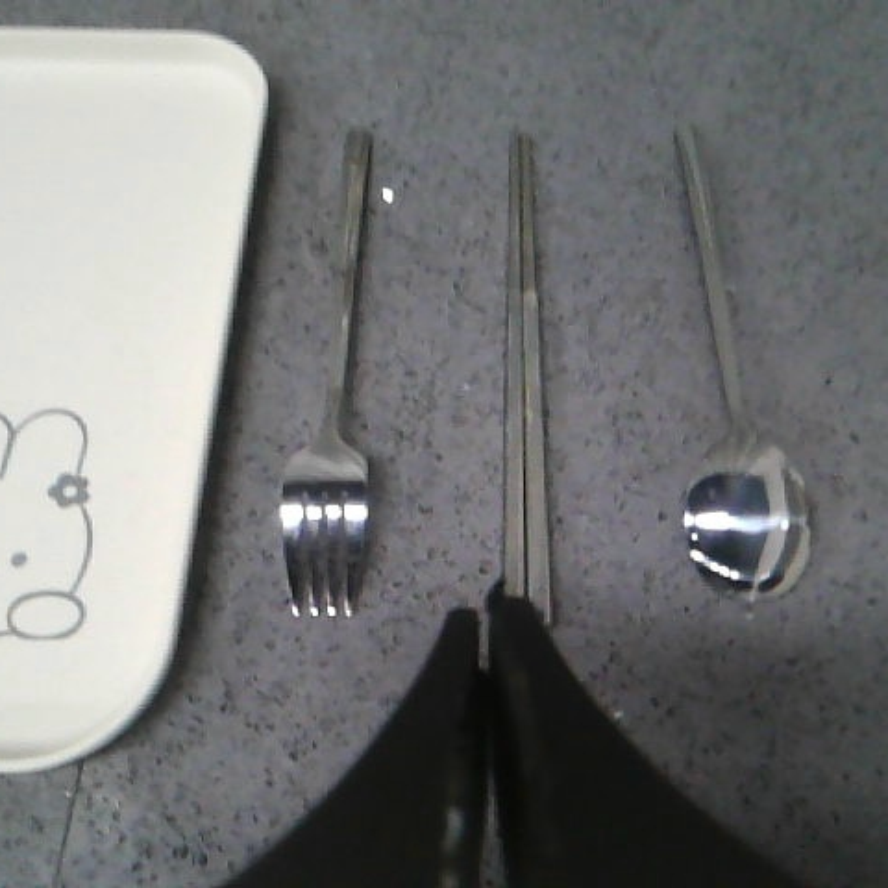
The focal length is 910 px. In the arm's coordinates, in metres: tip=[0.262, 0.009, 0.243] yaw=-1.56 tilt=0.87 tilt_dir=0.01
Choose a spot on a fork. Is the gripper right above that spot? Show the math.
Fork: at (324, 476)
Going straight down, the gripper lands at: (499, 805)
Offset right in the image ~ -0.048 m
Offset up in the image ~ 0.086 m
Image right, in the arm's axes = (cos(yaw), sin(yaw)) = (cos(-1.56), sin(-1.56)) = (0.011, -1.000)
Image up, in the arm's axes = (-sin(yaw), cos(yaw)) = (1.000, 0.011)
Move = offset right * image right + offset up * image up = -0.048 * (0.011, -1.000) + 0.086 * (1.000, 0.011) = (0.085, 0.049) m
New position = tip + move = (0.262, 0.009) + (0.085, 0.049) = (0.347, 0.058) m
Distance to move = sqrt(0.085**2 + 0.049**2) = 0.098 m
Lined up (within 0.02 m)? 0.098 >= 0.02, so no
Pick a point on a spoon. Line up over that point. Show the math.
Spoon: at (748, 535)
Going straight down, the gripper lands at: (499, 805)
Offset right in the image ~ 0.074 m
Offset up in the image ~ 0.070 m
Image right, in the arm's axes = (cos(yaw), sin(yaw)) = (cos(-1.56), sin(-1.56)) = (0.011, -1.000)
Image up, in the arm's axes = (-sin(yaw), cos(yaw)) = (1.000, 0.011)
Move = offset right * image right + offset up * image up = 0.074 * (0.011, -1.000) + 0.070 * (1.000, 0.011) = (0.071, -0.073) m
New position = tip + move = (0.262, 0.009) + (0.071, -0.073) = (0.333, -0.064) m
Distance to move = sqrt(0.071**2 + (-0.073)**2) = 0.102 m
Already lined up (within 0.02 m)? 0.102 >= 0.02, so no
